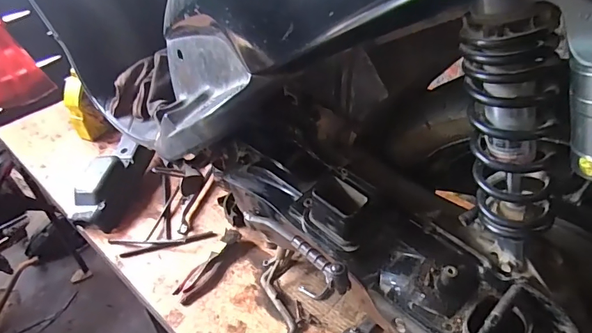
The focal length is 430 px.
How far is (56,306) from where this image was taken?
5.406 ft

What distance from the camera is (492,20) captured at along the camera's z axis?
0.290 m

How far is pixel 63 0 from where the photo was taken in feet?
2.811

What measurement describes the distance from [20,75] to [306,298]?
1482 millimetres

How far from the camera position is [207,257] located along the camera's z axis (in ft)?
2.820

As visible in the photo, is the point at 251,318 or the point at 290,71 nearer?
the point at 290,71

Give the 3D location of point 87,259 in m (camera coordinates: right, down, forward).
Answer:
(-0.856, 0.381, 1.761)

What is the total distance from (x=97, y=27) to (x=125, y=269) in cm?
50.7

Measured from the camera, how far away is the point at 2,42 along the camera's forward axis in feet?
5.025

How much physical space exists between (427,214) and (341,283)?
125 mm

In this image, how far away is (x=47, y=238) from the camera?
1.748 metres

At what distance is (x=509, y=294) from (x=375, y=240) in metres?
0.141

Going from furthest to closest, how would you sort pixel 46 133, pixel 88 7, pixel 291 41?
pixel 46 133 → pixel 88 7 → pixel 291 41

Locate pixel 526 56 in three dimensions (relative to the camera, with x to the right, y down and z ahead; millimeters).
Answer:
(163, -78, 303)

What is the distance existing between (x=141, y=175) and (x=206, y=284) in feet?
1.158

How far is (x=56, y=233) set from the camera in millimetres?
1743

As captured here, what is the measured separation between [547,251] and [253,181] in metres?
0.339

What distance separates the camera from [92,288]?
167.8cm

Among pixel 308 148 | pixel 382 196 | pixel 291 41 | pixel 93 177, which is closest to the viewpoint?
pixel 291 41

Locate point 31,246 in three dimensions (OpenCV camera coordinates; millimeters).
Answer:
(-1093, 330, 1775)

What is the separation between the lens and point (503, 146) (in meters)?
0.338

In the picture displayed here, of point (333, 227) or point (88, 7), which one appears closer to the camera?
point (333, 227)

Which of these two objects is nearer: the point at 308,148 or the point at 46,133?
the point at 308,148
